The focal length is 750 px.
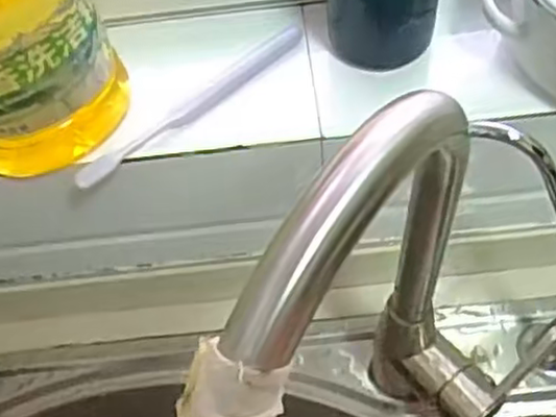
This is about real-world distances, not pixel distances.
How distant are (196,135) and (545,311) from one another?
0.308m

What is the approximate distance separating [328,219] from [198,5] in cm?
32.3

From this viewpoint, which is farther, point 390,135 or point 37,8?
point 37,8

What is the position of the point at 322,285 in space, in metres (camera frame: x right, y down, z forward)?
(0.014, 0.024, 0.233)

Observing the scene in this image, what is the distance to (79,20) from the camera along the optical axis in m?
0.412

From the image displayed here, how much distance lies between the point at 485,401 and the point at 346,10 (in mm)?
263

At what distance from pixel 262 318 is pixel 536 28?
31.1 centimetres

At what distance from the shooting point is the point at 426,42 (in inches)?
19.74

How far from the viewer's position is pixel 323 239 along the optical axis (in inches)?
9.12

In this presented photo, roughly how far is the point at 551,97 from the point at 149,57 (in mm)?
266

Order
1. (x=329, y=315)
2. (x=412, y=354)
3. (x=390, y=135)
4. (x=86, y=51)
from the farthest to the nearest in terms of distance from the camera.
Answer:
(x=329, y=315) → (x=412, y=354) → (x=86, y=51) → (x=390, y=135)

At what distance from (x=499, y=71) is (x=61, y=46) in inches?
11.88

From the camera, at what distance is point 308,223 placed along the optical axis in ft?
0.763

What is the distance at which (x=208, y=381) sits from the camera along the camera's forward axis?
0.758ft

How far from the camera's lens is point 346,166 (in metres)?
0.243

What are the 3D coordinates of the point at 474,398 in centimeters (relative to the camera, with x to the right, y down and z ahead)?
(12.3, 12.0, 47.0)

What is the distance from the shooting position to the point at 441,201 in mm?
364

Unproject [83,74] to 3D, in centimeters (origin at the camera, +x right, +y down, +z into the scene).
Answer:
(-11.3, -7.8, 43.6)

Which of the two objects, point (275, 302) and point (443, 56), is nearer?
point (275, 302)

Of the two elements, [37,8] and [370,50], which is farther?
[370,50]

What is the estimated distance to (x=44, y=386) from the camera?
0.579 metres

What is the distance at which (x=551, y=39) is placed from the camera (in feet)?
1.452

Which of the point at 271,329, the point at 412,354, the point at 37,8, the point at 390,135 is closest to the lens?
the point at 271,329
